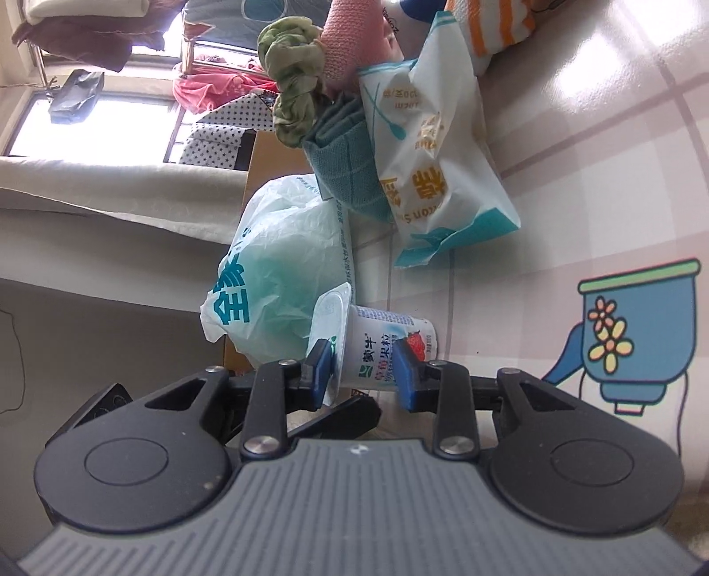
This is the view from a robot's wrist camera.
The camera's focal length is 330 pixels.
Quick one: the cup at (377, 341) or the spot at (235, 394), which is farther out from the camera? The cup at (377, 341).
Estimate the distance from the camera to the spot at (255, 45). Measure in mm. 1398 mm.
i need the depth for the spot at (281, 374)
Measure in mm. 87 mm.
